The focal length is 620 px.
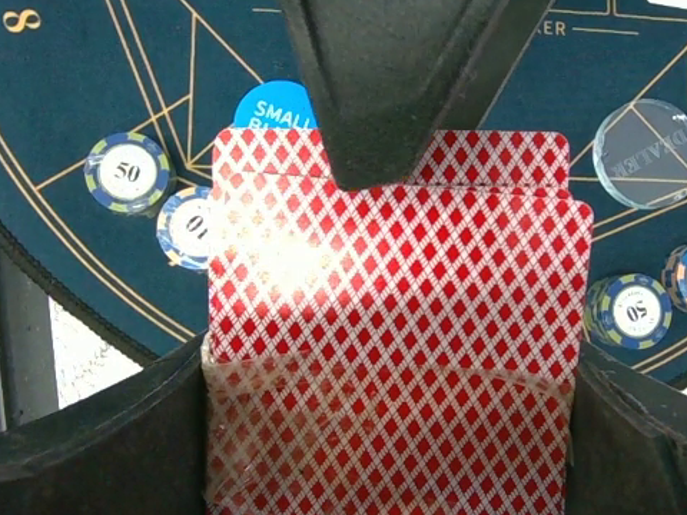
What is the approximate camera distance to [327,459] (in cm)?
10.6

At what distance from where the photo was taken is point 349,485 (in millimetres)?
106

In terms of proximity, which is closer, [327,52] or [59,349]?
[327,52]

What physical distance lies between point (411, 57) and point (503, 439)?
0.064m

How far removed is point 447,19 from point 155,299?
275 millimetres

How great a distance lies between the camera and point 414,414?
0.105 m

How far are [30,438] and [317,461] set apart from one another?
4.6 cm

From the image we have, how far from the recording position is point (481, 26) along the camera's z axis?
0.085 m

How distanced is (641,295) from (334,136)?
0.277m

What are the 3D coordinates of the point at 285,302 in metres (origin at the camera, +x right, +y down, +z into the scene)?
(-0.010, 0.008, 0.106)

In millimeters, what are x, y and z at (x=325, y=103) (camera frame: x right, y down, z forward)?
(-3, -24, 95)

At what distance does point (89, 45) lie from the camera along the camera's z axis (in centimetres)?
33.2

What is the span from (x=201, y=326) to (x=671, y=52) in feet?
1.025

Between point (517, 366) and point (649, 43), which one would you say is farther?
point (649, 43)

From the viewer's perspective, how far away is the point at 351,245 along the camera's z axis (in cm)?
10.5

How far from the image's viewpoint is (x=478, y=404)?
104mm

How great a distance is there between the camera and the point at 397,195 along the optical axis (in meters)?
0.105

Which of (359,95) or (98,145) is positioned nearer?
(359,95)

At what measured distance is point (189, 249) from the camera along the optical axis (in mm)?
301

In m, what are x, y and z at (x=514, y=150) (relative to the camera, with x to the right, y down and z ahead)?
(0.031, -0.019, 0.108)

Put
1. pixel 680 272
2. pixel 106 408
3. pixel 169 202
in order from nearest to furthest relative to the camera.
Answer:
pixel 106 408 → pixel 169 202 → pixel 680 272

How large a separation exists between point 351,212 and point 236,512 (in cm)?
5.0

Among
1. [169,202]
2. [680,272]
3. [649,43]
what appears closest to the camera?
[169,202]
